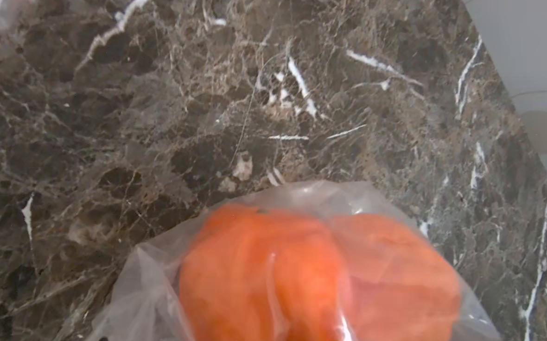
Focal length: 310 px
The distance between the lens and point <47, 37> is 130 mm.
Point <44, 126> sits 124 mm from the camera.
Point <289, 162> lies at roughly 201 mm from the camera.
